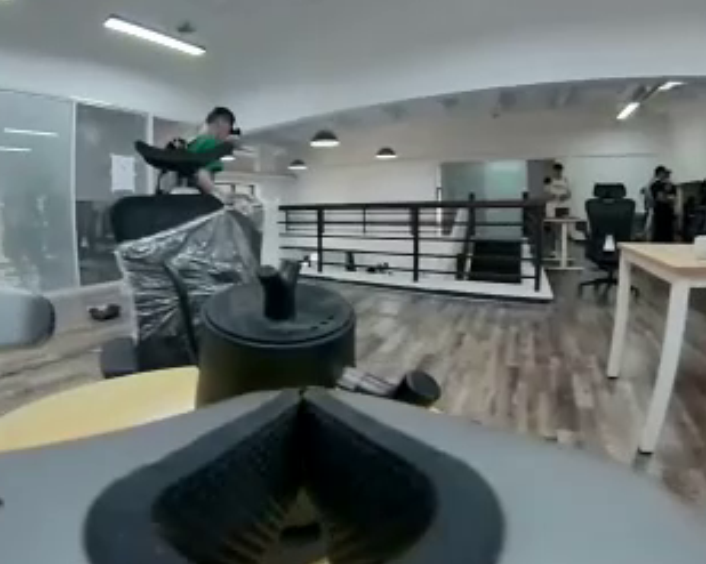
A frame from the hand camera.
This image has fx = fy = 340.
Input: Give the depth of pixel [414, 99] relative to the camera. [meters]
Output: 3.567 m from the camera.
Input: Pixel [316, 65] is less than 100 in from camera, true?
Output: no
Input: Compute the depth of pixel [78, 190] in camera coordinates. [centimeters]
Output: 361.9 cm.
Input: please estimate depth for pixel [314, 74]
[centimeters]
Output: About 397.0 cm from the camera.
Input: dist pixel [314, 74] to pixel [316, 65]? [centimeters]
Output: About 12.7 cm apart.
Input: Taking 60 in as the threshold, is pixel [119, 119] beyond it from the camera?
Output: yes
